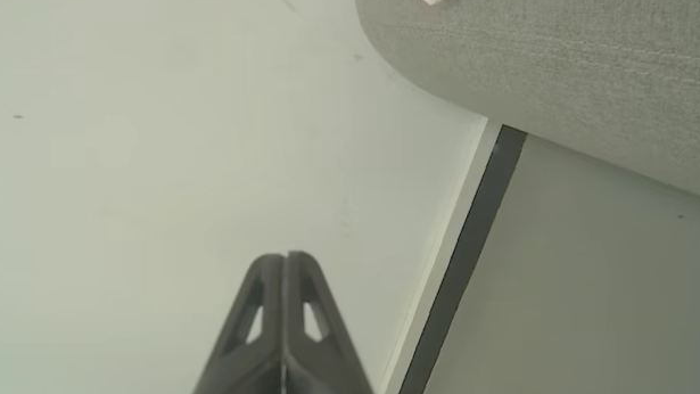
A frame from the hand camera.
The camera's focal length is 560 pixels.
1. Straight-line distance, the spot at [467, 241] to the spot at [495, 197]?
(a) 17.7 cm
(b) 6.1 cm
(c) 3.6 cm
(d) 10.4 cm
b
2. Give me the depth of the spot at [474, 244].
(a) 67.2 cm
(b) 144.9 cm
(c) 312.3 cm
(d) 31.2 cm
a
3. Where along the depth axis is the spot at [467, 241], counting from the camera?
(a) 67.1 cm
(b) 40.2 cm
a
